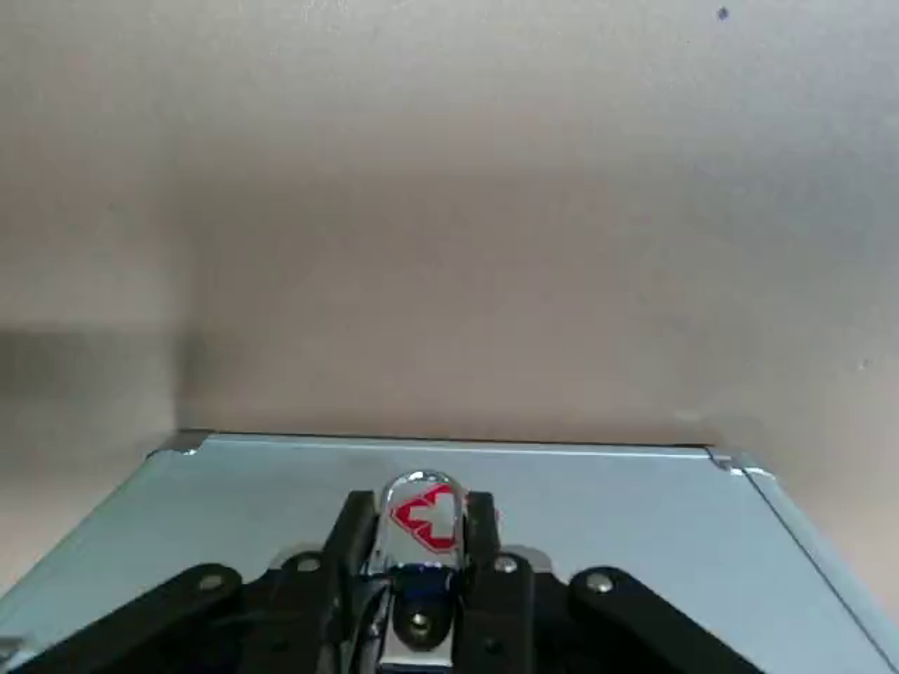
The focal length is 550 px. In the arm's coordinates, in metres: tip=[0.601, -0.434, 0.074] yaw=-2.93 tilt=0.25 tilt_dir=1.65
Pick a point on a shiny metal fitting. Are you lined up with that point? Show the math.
Shiny metal fitting: at (426, 518)
Spot straight below the gripper: (423, 521)
Offset right in the picture ≈ -0.001 m
Offset up in the picture ≈ -0.008 m
Picture right, in the arm's axes = (cos(yaw), sin(yaw)) = (cos(-2.93), sin(-2.93)) = (-0.978, -0.210)
Picture up, in the arm's axes = (-sin(yaw), cos(yaw)) = (0.210, -0.978)
Move = offset right × picture right + offset up × picture up = -0.001 × (-0.978, -0.210) + (-0.008) × (0.210, -0.978) = (-0.001, 0.008) m
New position = tip + move = (0.601, -0.434) + (-0.001, 0.008) = (0.600, -0.426) m
Distance to move = √((-0.001)² + 0.008²) = 0.008 m
Lined up (within 0.02 m)? 0.008 < 0.02, so yes
